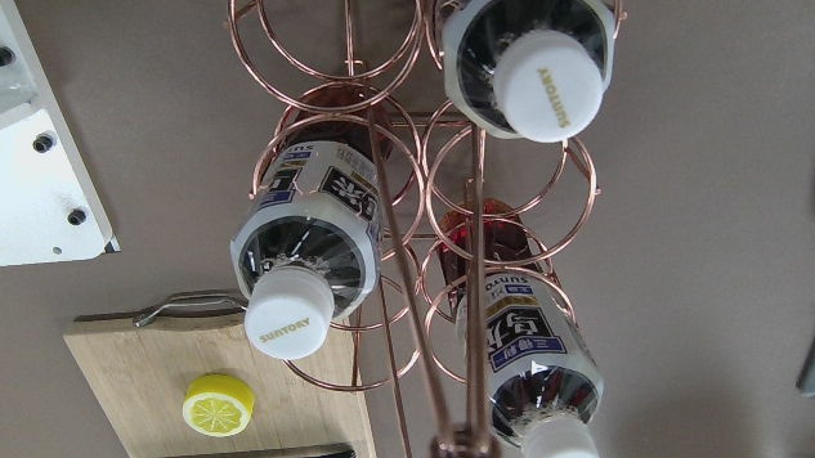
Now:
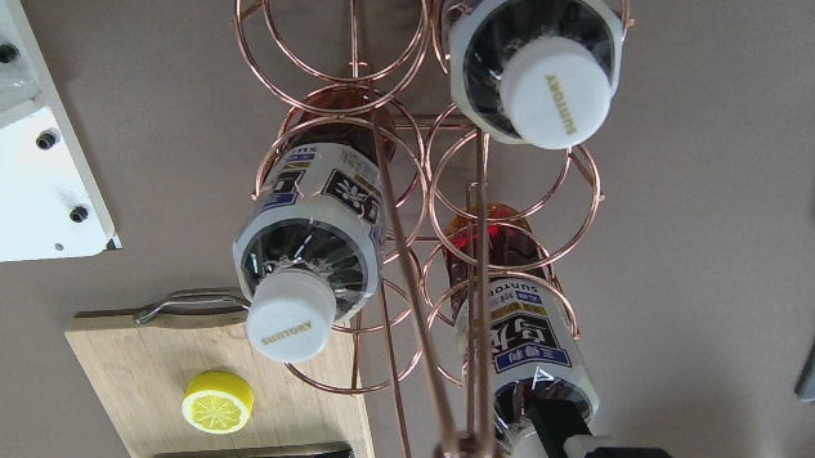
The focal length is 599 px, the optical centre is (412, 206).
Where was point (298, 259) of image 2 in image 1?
[295, 256]
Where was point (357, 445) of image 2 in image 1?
[358, 446]
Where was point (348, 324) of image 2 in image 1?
[347, 322]
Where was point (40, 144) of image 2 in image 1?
[37, 147]
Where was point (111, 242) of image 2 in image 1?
[109, 245]
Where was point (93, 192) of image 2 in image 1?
[91, 195]
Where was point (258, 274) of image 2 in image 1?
[255, 272]
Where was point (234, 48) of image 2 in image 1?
[230, 48]
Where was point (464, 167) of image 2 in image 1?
[461, 165]
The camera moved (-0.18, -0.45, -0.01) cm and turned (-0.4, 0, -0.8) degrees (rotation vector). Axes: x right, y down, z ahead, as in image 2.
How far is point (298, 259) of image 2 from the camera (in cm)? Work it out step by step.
Same point in image 1: (295, 256)
Lens distortion: small
Corrected for the turn = (295, 256) rotated by (0.4, 0, 0.8) degrees = (294, 250)
Disparity in y = 250 - 259 = -9 px, too small to triangulate
Depth by eye ≈ 23.8 cm
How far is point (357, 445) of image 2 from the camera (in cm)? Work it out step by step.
Same point in image 1: (358, 446)
Lens distortion: small
Corrected for the turn = (358, 446) rotated by (0.4, 0, 0.8) degrees = (355, 440)
Disparity in y = 440 - 445 = -5 px, too small to triangulate
Depth by eye ≈ 56.7 cm
